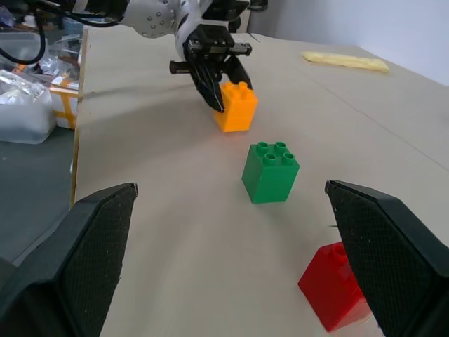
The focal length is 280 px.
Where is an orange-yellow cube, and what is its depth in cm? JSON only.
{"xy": [239, 97], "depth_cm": 28.6}
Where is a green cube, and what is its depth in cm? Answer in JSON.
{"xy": [271, 168], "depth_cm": 20.7}
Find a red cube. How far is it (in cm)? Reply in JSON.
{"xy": [327, 283], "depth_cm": 14.9}
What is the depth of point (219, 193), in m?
0.231
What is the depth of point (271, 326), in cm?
15.0
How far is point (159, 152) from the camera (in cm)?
26.2
